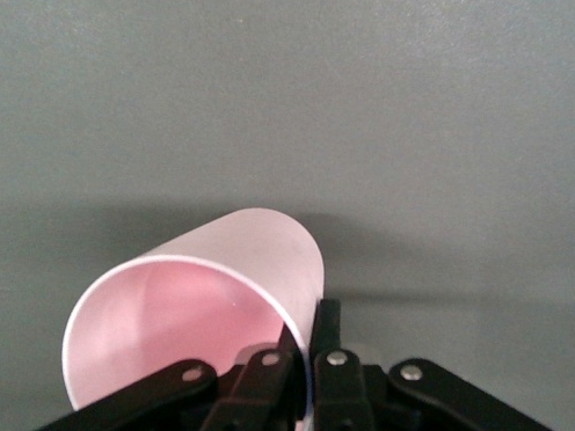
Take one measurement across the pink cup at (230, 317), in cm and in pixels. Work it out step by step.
Physical size ≈ 6.8 cm
Edges: (82, 294), (311, 331)
Apparent size = √((311 - 82)² + (331 - 294)²) = 232 px
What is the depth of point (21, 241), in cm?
22.8
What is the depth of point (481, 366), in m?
0.240
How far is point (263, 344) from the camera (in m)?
0.200
